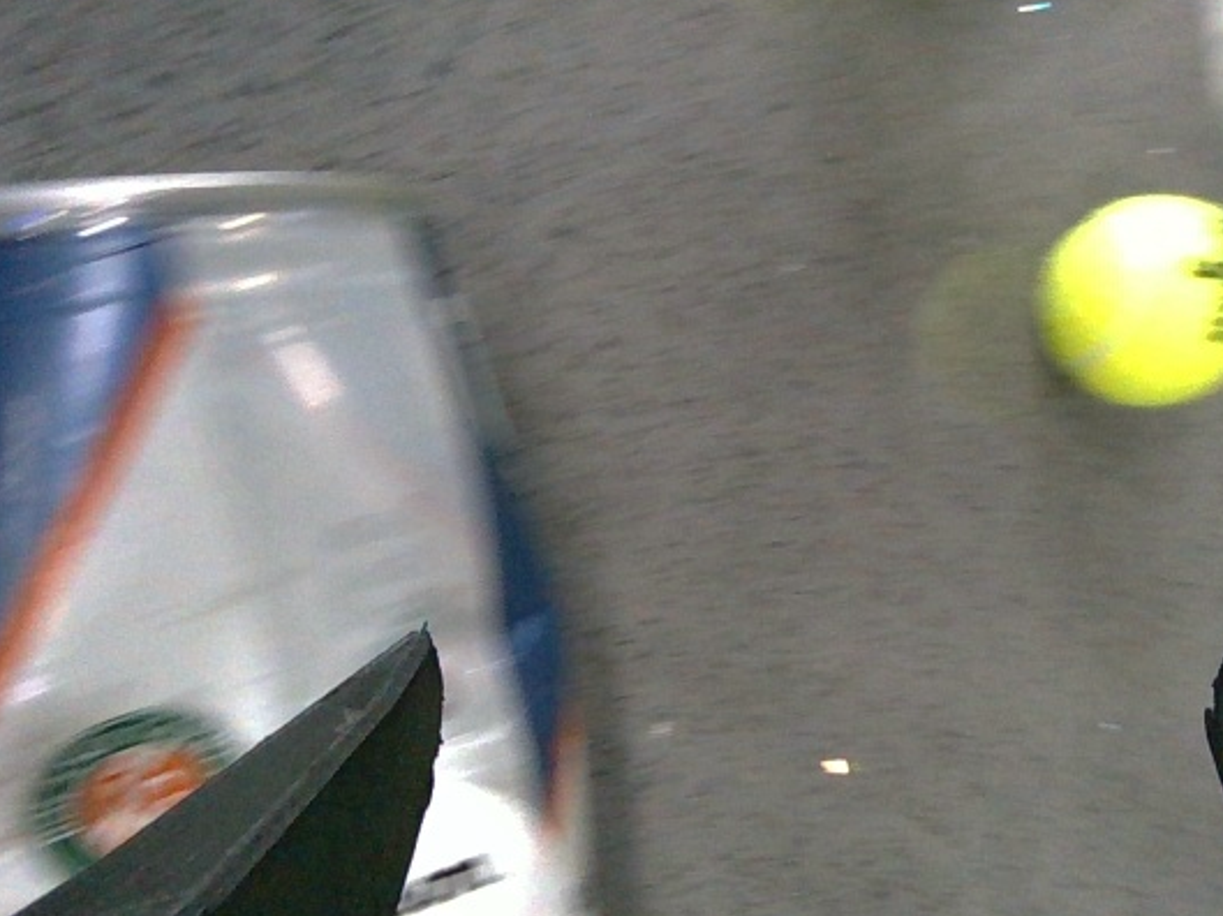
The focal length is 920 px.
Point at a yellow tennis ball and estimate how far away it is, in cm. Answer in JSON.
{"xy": [1159, 290], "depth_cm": 27.6}
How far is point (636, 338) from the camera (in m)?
0.250
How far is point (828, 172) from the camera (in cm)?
28.7
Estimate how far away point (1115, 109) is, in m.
0.359
